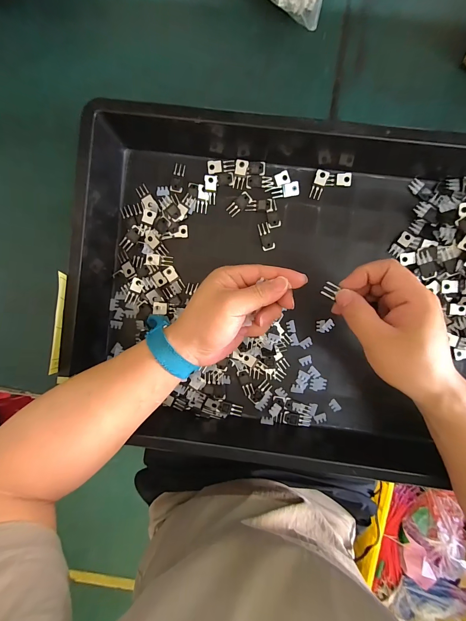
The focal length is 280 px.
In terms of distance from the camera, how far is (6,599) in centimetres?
18.9

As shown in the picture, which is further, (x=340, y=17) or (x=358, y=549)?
(x=358, y=549)

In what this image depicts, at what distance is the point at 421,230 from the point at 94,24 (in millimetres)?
509

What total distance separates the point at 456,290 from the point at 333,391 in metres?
0.19

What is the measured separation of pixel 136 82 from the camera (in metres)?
0.38

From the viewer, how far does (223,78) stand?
37.5 centimetres

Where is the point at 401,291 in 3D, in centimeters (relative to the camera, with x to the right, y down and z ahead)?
(13.8, -1.6, 22.6)

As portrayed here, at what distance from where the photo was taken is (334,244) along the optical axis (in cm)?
34.8

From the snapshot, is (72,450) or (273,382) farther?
(273,382)

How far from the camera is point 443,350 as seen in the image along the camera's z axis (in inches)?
9.04

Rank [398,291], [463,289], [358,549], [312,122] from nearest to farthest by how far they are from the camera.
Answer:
[398,291], [312,122], [463,289], [358,549]

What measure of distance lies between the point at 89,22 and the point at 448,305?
0.60 m

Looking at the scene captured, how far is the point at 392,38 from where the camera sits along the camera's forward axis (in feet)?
1.13

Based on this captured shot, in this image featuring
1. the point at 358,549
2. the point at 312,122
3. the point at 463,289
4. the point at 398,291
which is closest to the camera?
the point at 398,291

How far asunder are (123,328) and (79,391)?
0.419 feet

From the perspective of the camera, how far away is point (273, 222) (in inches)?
14.04

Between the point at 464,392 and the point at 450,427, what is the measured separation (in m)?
0.04

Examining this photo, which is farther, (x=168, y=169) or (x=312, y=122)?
(x=168, y=169)

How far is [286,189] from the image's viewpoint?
35.0 cm

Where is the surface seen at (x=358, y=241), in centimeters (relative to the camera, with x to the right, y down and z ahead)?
(15.6, -8.6, 34.5)

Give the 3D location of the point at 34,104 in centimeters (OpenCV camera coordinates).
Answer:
(-26.7, -27.7, 37.3)

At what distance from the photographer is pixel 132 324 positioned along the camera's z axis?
36.7cm

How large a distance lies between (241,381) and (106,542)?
4.637ft
